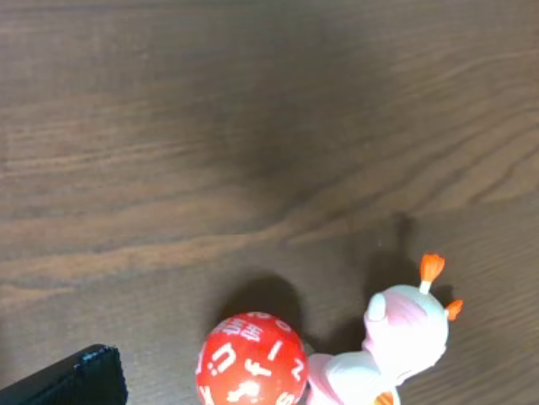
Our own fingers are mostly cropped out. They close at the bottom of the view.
Does the red ball at (251, 372) lie on the left-hand or right-hand side of the gripper?
Answer: left
Tell me how far into the scene the red ball at (251, 372) sits, measured from the camera.
Answer: roughly 24.6 centimeters
